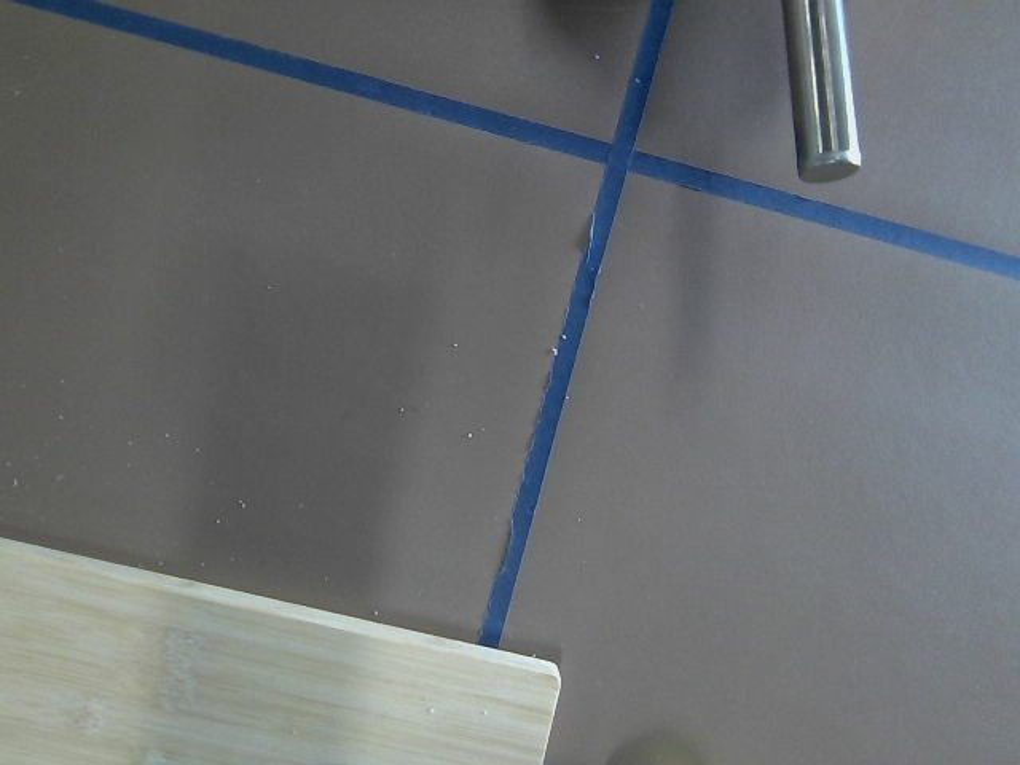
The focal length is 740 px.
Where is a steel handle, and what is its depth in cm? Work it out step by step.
Location: (821, 78)
Edges: (792, 92), (852, 87)
Apparent size = sqrt((852 - 792)**2 + (92 - 87)**2) = 60 px
Physical size ~ 1.8 cm
Depth = focal length * physical size / apparent size = 740 * 1.8 / 60 = 22.2 cm
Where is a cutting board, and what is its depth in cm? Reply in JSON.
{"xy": [239, 686], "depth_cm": 33.4}
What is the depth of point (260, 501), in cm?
34.5
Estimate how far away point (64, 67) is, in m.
0.334
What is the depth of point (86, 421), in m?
0.342
